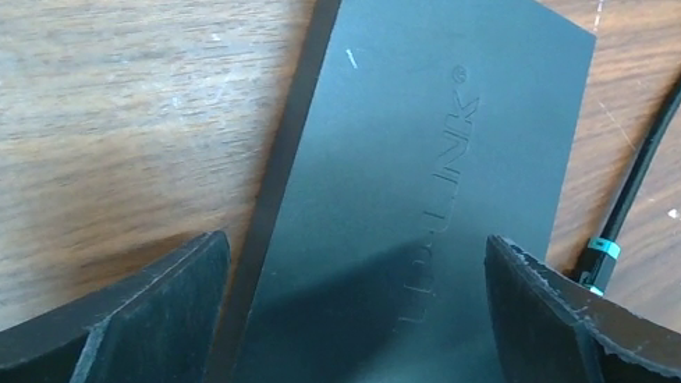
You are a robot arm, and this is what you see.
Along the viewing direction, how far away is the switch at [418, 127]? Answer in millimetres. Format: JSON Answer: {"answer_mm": 167}
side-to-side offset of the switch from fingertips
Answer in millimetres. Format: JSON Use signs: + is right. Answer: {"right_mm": 19}
